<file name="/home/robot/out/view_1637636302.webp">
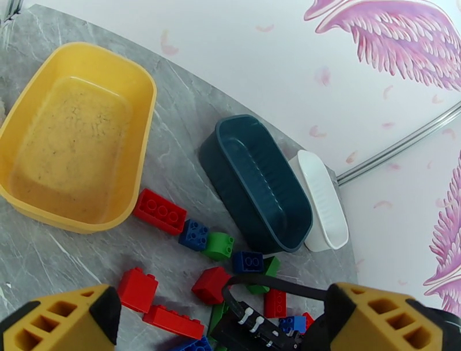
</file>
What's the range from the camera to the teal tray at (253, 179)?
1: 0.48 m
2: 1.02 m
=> 1
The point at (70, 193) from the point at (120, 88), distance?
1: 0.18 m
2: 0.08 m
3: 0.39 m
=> 1
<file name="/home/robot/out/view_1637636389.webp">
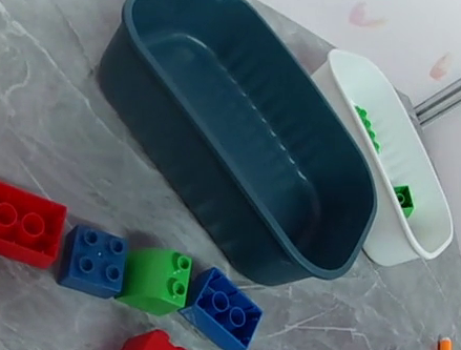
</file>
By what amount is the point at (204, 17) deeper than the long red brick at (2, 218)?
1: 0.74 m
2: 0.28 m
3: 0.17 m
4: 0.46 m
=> 3
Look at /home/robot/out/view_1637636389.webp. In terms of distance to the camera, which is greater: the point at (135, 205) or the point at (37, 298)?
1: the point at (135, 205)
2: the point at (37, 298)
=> 1
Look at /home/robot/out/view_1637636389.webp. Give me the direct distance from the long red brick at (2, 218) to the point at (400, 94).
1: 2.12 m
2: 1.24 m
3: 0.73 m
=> 3
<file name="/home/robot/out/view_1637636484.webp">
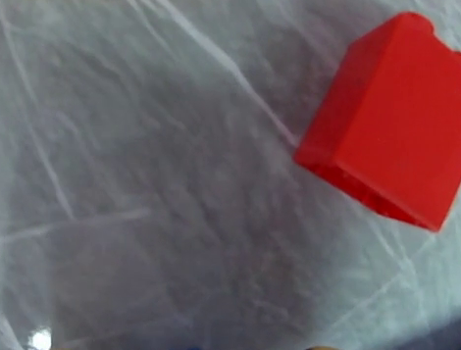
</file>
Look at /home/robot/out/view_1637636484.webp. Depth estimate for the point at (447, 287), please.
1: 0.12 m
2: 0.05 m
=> 1
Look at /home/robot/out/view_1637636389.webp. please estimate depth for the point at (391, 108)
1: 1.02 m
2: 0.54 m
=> 2
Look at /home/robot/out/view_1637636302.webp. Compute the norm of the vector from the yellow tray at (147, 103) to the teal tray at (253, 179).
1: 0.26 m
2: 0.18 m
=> 1
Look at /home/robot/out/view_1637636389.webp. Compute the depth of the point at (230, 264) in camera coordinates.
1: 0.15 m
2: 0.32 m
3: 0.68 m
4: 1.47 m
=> 2
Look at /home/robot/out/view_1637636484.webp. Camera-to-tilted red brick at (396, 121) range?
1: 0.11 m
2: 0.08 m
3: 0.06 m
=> 2
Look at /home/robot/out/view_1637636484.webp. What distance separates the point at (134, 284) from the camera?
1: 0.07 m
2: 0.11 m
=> 2
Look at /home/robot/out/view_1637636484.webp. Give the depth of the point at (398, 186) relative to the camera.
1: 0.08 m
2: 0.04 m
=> 1
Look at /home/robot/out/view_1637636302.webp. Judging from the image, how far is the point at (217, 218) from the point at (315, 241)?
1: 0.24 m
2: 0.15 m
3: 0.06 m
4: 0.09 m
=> 1
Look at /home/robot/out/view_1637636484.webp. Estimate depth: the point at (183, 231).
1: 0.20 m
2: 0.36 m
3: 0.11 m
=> 3
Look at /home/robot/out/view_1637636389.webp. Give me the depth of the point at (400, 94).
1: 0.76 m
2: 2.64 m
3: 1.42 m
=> 1
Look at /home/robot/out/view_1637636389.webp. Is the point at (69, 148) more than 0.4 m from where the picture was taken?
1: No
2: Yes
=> 1
